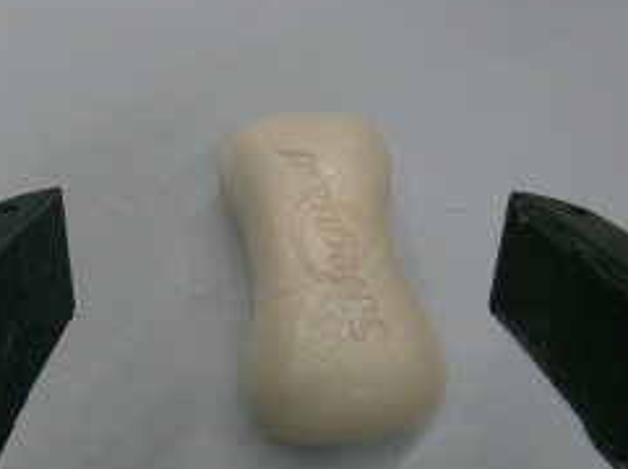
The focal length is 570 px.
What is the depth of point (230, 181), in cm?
16.4
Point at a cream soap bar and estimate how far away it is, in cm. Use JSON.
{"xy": [334, 280], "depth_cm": 14.1}
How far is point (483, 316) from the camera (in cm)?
17.0
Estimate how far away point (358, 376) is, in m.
0.13
